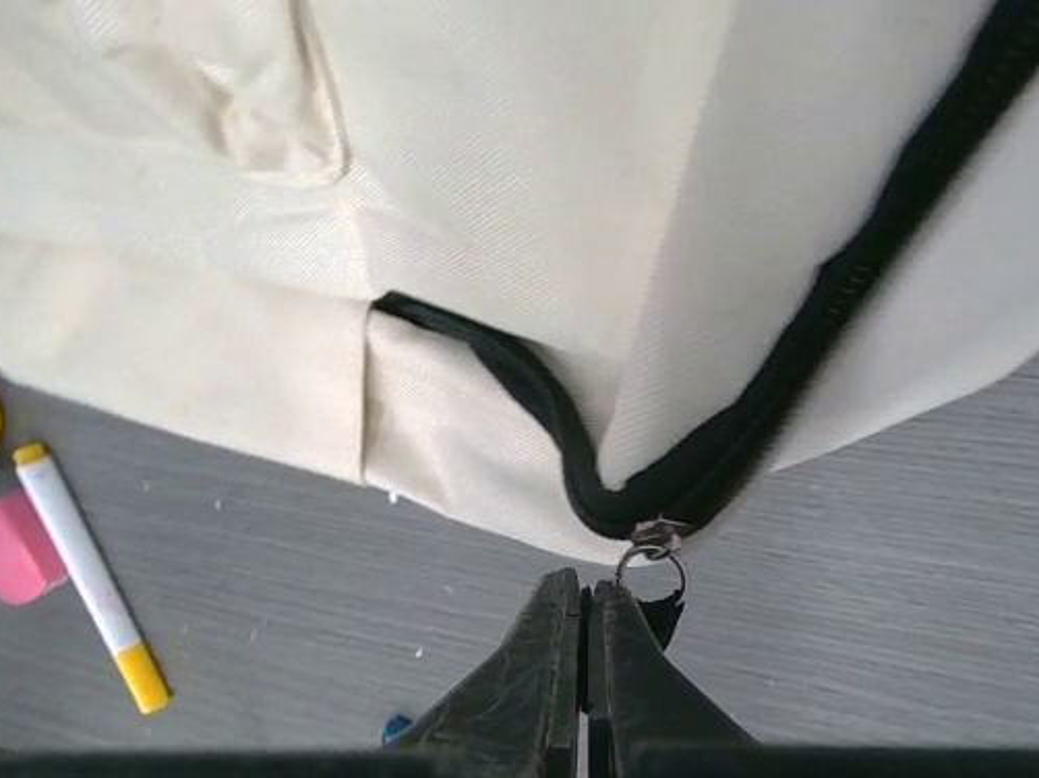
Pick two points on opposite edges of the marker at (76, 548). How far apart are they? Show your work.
Physical span ≈ 12.4 cm
Edges: (25, 445), (158, 711)
Apparent span = √((158 − 25)² + (711 − 445)²) = 297 px
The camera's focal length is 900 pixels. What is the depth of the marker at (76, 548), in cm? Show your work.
Depth = focal length × physical span / apparent span = 900 × 12.4 / 297 = 37.6 cm
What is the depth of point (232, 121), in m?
0.232
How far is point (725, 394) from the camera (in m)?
0.217
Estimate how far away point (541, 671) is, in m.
0.101
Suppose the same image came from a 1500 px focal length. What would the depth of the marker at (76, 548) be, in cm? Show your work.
Depth = focal length × physical span / apparent span = 1500 × 12.4 / 297 = 62.6 cm
